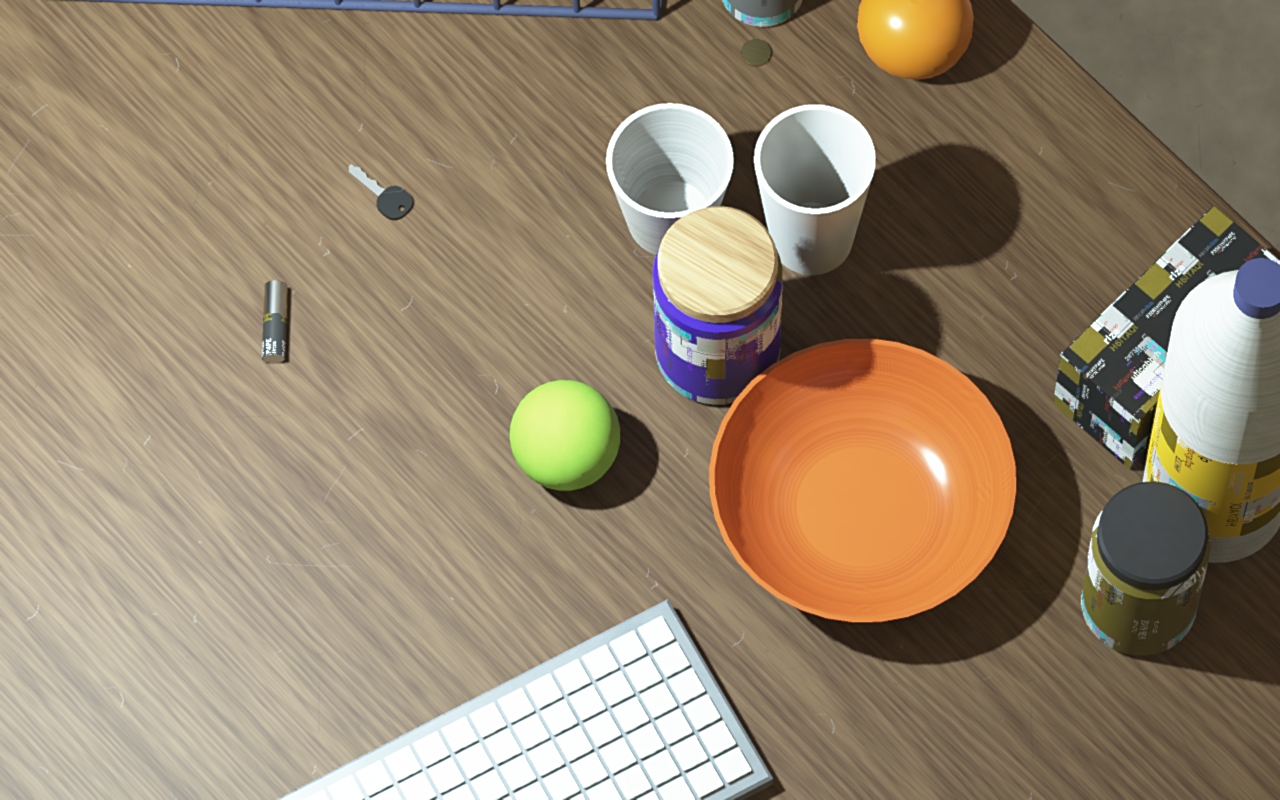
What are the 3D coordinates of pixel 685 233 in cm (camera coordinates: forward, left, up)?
(316.8, -2.7, 9.9)

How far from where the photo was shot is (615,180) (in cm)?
324.1

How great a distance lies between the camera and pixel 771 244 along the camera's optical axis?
3165mm

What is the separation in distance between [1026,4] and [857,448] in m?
1.15

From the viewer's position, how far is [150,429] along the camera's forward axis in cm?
326.9

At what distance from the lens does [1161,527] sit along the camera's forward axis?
3.11 m

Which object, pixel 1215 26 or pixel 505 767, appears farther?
pixel 1215 26

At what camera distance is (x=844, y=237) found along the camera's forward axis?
3258 millimetres

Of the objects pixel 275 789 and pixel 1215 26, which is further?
pixel 1215 26

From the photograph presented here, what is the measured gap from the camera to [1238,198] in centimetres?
426.4

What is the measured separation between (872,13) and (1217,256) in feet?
0.89

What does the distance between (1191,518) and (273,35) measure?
683 mm

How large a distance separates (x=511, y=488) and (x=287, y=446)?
140 millimetres

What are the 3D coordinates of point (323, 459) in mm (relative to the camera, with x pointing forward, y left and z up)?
(3260, 193, -36)

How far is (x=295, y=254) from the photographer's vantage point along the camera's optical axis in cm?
331.5

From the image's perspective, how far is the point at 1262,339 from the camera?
2.98 meters
